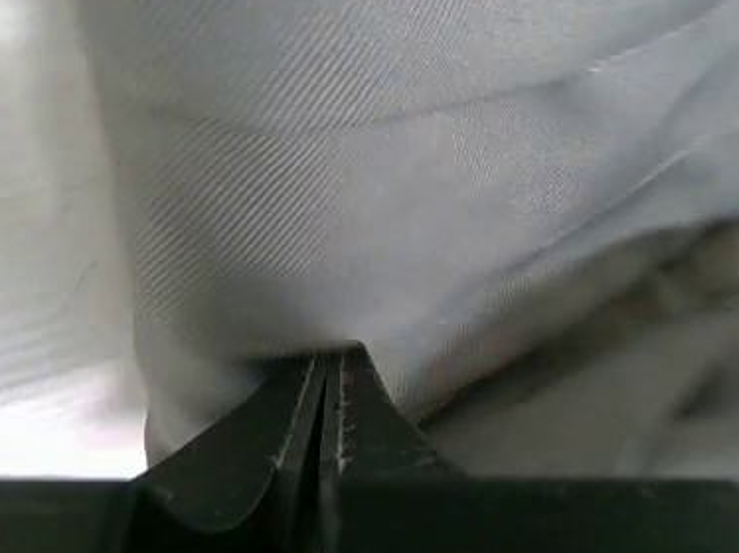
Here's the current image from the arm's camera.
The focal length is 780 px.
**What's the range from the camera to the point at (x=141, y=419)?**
18.8 centimetres.

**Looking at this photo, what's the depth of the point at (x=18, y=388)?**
16.1 centimetres.

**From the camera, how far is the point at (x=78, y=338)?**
15.9 centimetres.

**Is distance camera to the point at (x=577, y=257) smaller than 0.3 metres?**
Yes.

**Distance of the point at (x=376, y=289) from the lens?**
14.3 centimetres.

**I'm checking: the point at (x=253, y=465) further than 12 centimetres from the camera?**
No.

